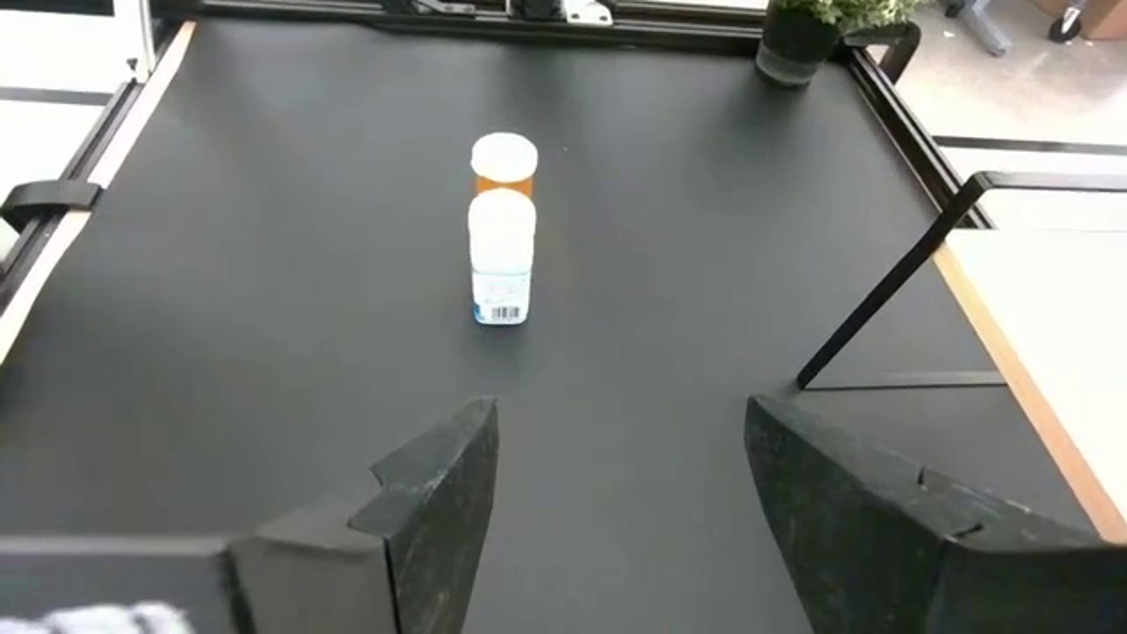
The width across the white bottle works out to 37 mm.
The Euclidean distance from the white cap at (x=502, y=157) to the white bottle at (x=502, y=210) measures 78 mm.
The distance from the camera to the white cap at (x=502, y=157) is 398 mm.
